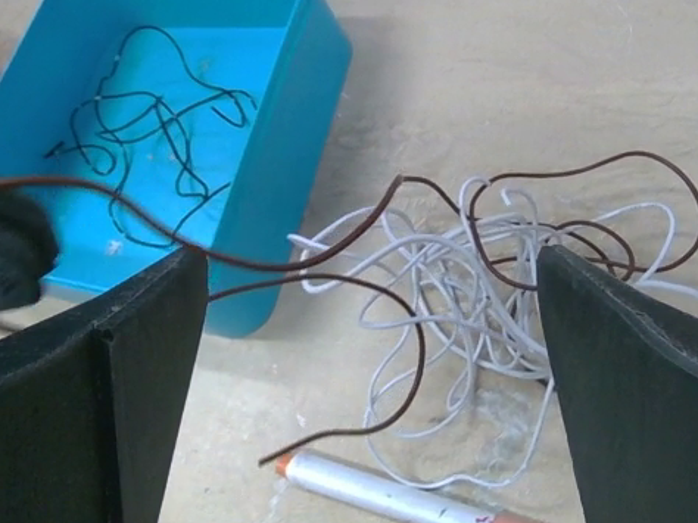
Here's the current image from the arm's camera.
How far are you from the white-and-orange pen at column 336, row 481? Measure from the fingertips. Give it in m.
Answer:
Approximately 0.152 m.
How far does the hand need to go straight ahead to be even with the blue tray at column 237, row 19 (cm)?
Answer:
That'd be 24.4 cm.
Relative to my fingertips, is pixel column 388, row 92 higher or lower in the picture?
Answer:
In the picture, pixel column 388, row 92 appears higher than the fingertips.
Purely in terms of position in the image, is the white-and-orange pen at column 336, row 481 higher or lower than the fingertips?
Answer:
In the image, the white-and-orange pen at column 336, row 481 appears lower than the fingertips.
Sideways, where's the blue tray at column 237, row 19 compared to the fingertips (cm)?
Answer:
8.3 cm to the left, roughly.
